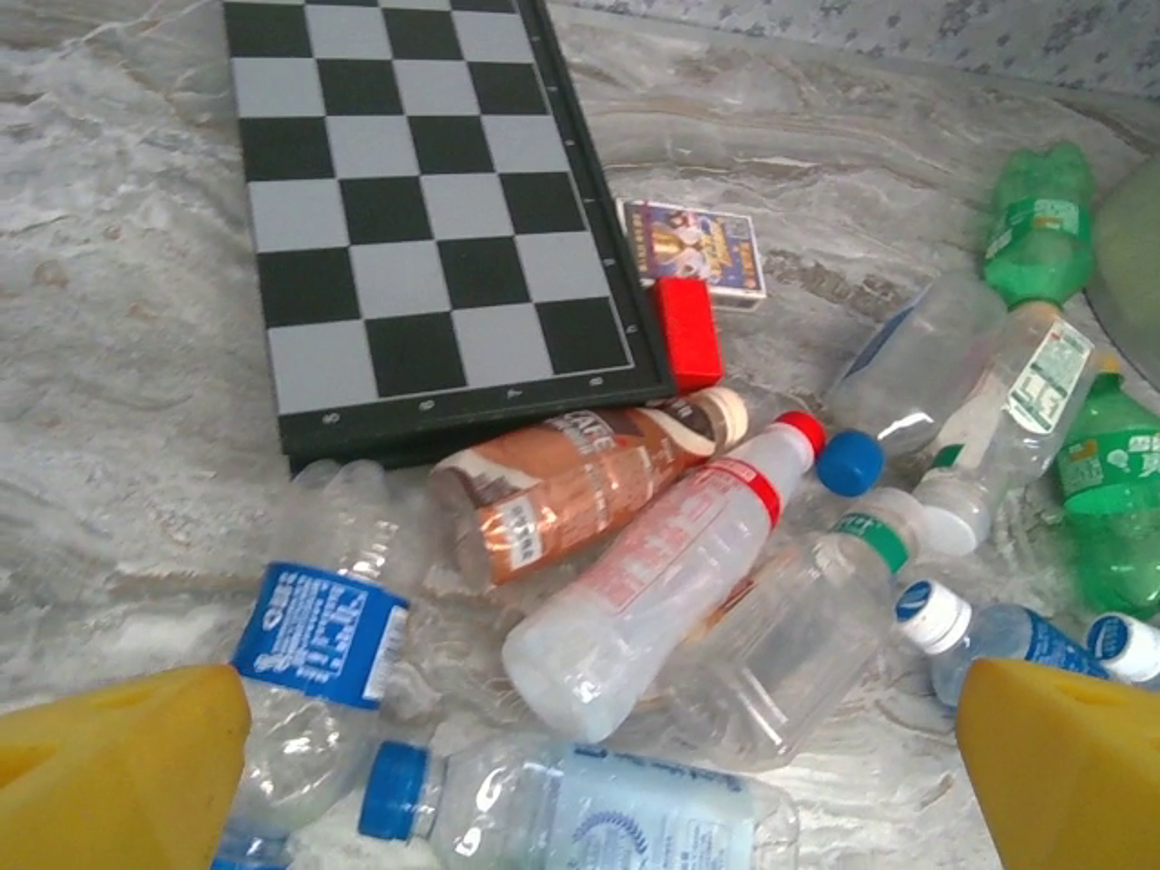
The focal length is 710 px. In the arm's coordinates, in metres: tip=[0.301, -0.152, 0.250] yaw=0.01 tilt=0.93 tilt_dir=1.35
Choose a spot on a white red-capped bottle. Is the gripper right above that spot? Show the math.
White red-capped bottle: at (582, 660)
Going straight down, the gripper lands at: (447, 754)
Offset right in the picture ≈ 0.044 m
Offset up in the picture ≈ 0.032 m
Picture right, in the arm's axes = (cos(yaw), sin(yaw)) = (cos(0.01), sin(0.01)) = (1.000, 0.010)
Picture up, in the arm's axes = (-sin(yaw), cos(yaw)) = (-0.010, 1.000)
Move = offset right × picture right + offset up × picture up = 0.044 × (1.000, 0.010) + 0.032 × (-0.010, 1.000) = (0.044, 0.032) m
New position = tip + move = (0.301, -0.152) + (0.044, 0.032) = (0.345, -0.120) m
Length of the move = √(0.044² + 0.032²) = 0.054 m
Lined up (within 0.02 m)? 0.054 ≥ 0.02, so no
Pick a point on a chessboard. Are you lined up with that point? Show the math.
Chessboard: at (454, 299)
Going straight down, the gripper lands at: (447, 754)
Offset right in the picture ≈ -0.015 m
Offset up in the picture ≈ 0.193 m
Picture right, in the arm's axes = (cos(yaw), sin(yaw)) = (cos(0.01), sin(0.01)) = (1.000, 0.010)
Picture up, in the arm's axes = (-sin(yaw), cos(yaw)) = (-0.010, 1.000)
Move = offset right × picture right + offset up × picture up = -0.015 × (1.000, 0.010) + 0.193 × (-0.010, 1.000) = (-0.017, 0.193) m
New position = tip + move = (0.301, -0.152) + (-0.017, 0.193) = (0.284, 0.041) m
Length of the move = √((-0.017)² + 0.193²) = 0.194 m
Lined up (within 0.02 m)? 0.194 ≥ 0.02, so no
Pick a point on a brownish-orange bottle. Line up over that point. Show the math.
Brownish-orange bottle: at (533, 493)
Going straight down, the gripper lands at: (447, 754)
Offset right in the picture ≈ 0.023 m
Offset up in the picture ≈ 0.094 m
Picture right, in the arm's axes = (cos(yaw), sin(yaw)) = (cos(0.01), sin(0.01)) = (1.000, 0.010)
Picture up, in the arm's axes = (-sin(yaw), cos(yaw)) = (-0.010, 1.000)
Move = offset right × picture right + offset up × picture up = 0.023 × (1.000, 0.010) + 0.094 × (-0.010, 1.000) = (0.022, 0.094) m
New position = tip + move = (0.301, -0.152) + (0.022, 0.094) = (0.323, -0.058) m
Length of the move = √(0.022² + 0.094²) = 0.097 m
Lined up already (within 0.02 m)? 0.097 ≥ 0.02, so no
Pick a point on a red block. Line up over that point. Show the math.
Red block: at (682, 298)
Going straight down, the gripper lands at: (447, 754)
Offset right in the picture ≈ 0.105 m
Offset up in the picture ≈ 0.225 m
Picture right, in the arm's axes = (cos(yaw), sin(yaw)) = (cos(0.01), sin(0.01)) = (1.000, 0.010)
Picture up, in the arm's axes = (-sin(yaw), cos(yaw)) = (-0.010, 1.000)
Move = offset right × picture right + offset up × picture up = 0.105 × (1.000, 0.010) + 0.225 × (-0.010, 1.000) = (0.103, 0.226) m
New position = tip + move = (0.301, -0.152) + (0.103, 0.226) = (0.404, 0.074) m
Length of the move = √(0.103² + 0.226²) = 0.248 m
Lined up already (within 0.02 m)? 0.248 ≥ 0.02, so no
